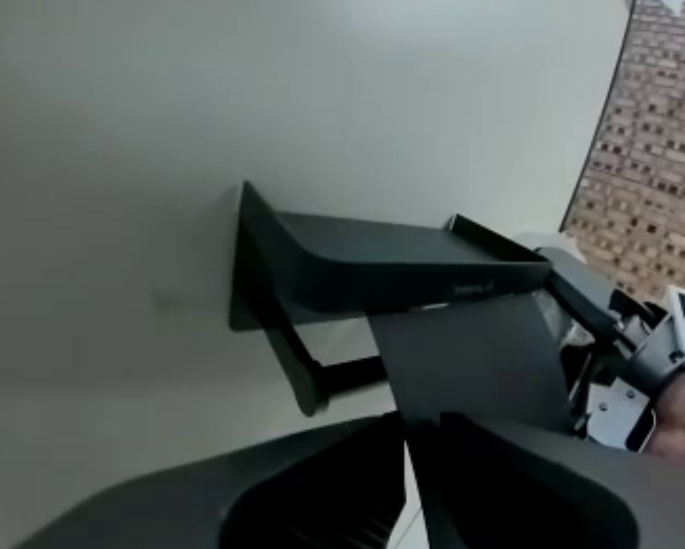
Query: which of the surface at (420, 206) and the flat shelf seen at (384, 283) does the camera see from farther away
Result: the surface at (420, 206)
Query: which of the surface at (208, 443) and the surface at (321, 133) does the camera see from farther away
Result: the surface at (208, 443)
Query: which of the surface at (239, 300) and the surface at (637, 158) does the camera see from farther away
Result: the surface at (637, 158)
